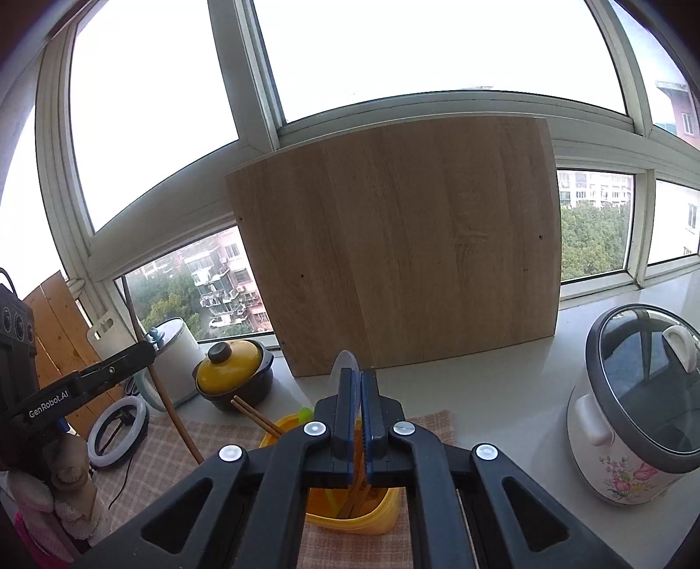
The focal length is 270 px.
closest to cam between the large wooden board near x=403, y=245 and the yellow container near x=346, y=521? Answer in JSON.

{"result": "yellow container"}

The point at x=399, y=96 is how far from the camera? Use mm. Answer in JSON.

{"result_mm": 363}

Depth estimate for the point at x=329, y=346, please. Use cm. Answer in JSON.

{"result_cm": 49.2}

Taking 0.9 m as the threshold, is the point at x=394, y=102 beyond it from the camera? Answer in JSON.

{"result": false}

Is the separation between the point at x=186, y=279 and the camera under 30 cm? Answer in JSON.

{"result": false}

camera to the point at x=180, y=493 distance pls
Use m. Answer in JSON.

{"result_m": 0.045}

